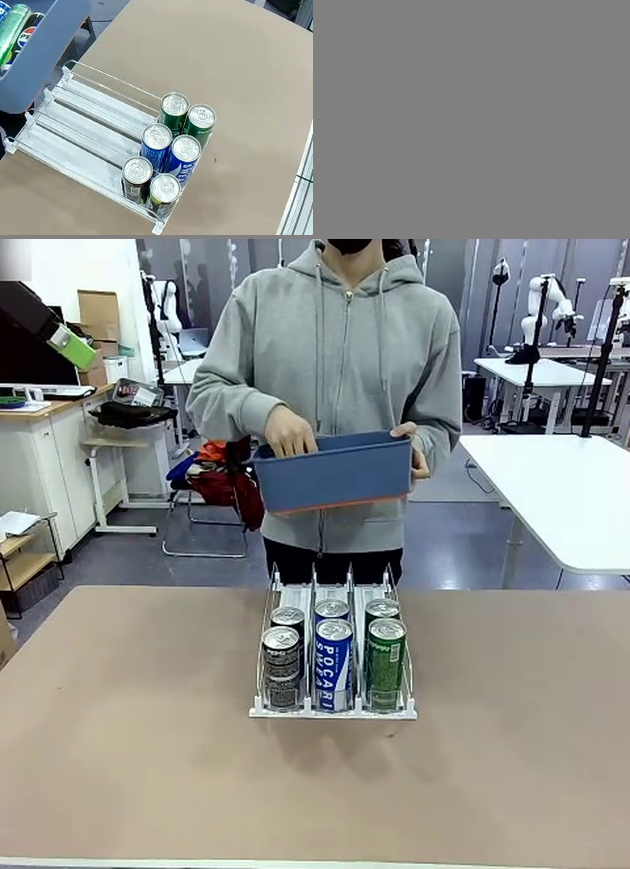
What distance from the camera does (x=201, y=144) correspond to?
673 millimetres

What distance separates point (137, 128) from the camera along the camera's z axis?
0.750m

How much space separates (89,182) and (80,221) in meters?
0.082

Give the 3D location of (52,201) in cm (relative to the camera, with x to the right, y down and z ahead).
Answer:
(-20.9, 16.9, 65.3)

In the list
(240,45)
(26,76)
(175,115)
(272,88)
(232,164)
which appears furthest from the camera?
(240,45)

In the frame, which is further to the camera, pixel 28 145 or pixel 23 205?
pixel 28 145

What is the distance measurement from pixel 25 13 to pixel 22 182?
346mm

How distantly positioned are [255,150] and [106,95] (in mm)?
365

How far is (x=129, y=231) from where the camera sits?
637 mm

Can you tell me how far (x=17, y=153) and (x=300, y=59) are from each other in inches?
31.36

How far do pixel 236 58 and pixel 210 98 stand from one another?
0.165 meters

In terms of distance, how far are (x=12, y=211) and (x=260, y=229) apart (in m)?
0.516

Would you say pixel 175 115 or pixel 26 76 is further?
pixel 175 115

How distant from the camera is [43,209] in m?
0.644

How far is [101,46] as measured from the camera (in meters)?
0.881

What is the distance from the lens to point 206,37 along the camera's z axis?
0.928 meters

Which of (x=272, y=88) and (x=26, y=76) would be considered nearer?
(x=26, y=76)

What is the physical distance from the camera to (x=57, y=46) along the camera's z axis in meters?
0.596

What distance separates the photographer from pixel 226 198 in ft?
2.267

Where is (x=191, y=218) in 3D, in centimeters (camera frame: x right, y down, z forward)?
(7.4, 20.0, 66.3)

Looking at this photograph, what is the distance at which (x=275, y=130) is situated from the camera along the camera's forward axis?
79.1 centimetres

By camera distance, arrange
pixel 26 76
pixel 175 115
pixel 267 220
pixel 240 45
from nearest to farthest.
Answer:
pixel 26 76
pixel 175 115
pixel 267 220
pixel 240 45

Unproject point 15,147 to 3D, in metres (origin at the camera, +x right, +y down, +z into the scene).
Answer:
(-0.306, 0.061, 0.699)
